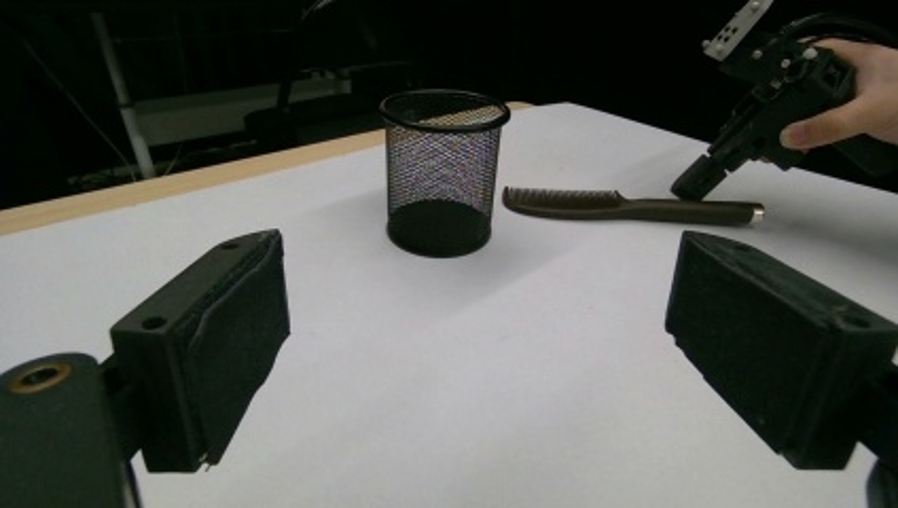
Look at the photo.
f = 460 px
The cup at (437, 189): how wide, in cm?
7.4 cm.
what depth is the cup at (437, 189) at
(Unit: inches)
12.2 in.
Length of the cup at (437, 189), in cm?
12.8 cm.
